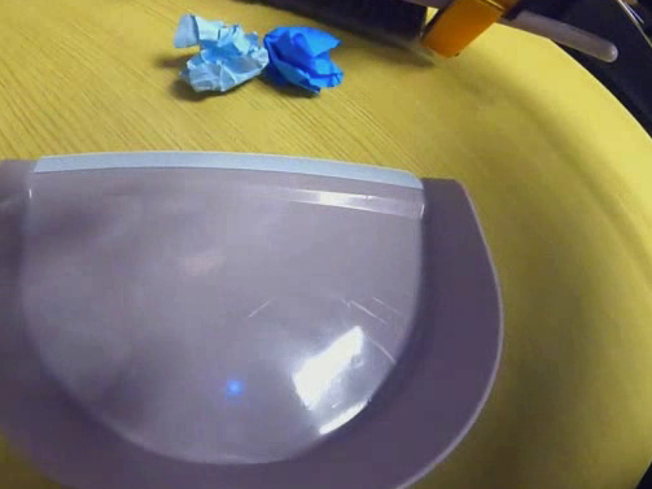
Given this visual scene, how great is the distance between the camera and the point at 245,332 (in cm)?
15.3

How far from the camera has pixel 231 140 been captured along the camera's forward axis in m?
0.219

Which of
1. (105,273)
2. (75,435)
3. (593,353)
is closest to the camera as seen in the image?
(75,435)

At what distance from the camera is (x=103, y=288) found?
145 millimetres

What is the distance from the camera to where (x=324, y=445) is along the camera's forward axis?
0.444 feet

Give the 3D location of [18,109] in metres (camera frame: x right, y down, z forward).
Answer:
(-0.172, -0.110, 0.193)

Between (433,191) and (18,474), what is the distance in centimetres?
24.6

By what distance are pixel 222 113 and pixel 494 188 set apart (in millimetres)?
175

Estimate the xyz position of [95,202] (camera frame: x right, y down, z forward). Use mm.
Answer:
(-94, -25, 157)

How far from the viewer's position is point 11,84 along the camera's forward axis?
0.647ft

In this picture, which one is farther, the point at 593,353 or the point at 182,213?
the point at 593,353

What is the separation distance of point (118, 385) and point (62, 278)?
55 millimetres

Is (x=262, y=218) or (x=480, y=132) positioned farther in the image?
(x=480, y=132)

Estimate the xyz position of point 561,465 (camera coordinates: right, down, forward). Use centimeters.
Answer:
(16.5, 14.3, 20.5)

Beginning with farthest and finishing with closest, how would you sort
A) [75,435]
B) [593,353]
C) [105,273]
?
[593,353] > [105,273] > [75,435]

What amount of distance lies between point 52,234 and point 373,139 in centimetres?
18.4

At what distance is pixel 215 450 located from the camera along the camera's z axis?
127 mm

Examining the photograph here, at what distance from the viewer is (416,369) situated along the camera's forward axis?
15.6cm

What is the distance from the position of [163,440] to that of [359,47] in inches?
12.28

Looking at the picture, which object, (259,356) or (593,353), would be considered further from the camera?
(593,353)

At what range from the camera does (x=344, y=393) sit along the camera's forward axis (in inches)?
5.90

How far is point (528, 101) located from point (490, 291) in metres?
0.275

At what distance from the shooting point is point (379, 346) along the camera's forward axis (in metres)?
0.163
